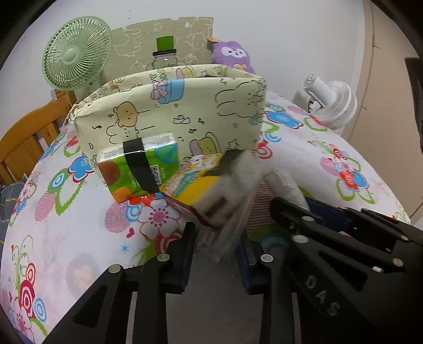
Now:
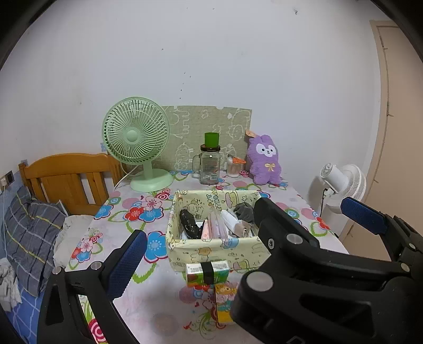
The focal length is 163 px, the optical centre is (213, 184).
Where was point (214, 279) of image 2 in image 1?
[152, 172]
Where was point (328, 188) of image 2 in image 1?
[314, 101]
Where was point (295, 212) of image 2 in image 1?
[280, 107]
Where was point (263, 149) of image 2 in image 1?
[230, 51]
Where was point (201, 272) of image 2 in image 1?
[121, 155]
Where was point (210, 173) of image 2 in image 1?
hidden
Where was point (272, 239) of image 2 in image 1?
on the gripper
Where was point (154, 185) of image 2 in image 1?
hidden
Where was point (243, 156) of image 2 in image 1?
hidden
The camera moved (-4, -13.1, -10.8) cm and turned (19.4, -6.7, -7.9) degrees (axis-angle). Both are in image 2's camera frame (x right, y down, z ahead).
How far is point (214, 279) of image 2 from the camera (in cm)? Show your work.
Same point in image 1: (152, 172)
Lens distortion: too large to triangulate
Depth ~ 24.9 cm
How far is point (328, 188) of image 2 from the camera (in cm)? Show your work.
Same point in image 1: (314, 101)
Lens distortion: too large to triangulate
Depth ~ 70.2 cm
